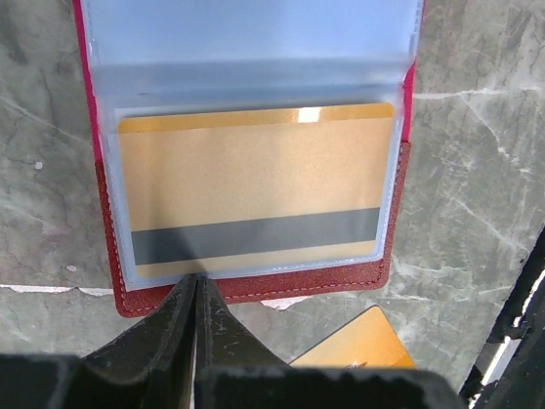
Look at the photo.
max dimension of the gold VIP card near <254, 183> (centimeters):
8.5
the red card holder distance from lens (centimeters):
16.2
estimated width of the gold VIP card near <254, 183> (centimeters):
5.3
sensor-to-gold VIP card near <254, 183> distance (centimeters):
13.4
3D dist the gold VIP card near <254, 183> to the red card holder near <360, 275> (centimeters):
6.1
